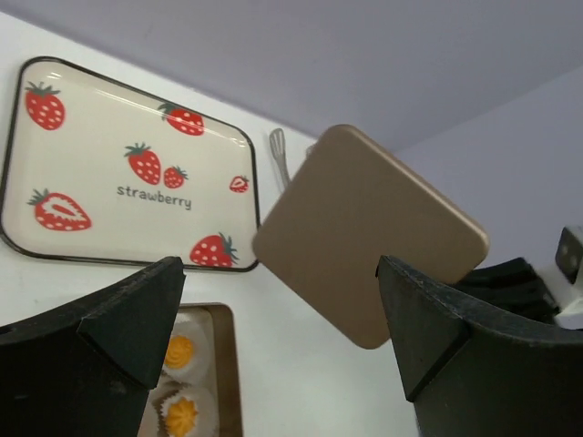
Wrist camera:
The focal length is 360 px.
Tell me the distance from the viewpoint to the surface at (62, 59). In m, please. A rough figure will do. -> Approx. 0.46 metres
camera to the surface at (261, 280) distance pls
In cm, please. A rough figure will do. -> Approx. 60 centimetres
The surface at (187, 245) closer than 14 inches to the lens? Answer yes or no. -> No
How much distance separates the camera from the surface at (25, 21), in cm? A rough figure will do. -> Approx. 46 centimetres
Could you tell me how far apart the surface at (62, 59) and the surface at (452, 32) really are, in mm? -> Approx. 577 millimetres
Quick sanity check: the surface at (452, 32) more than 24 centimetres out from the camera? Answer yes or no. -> Yes
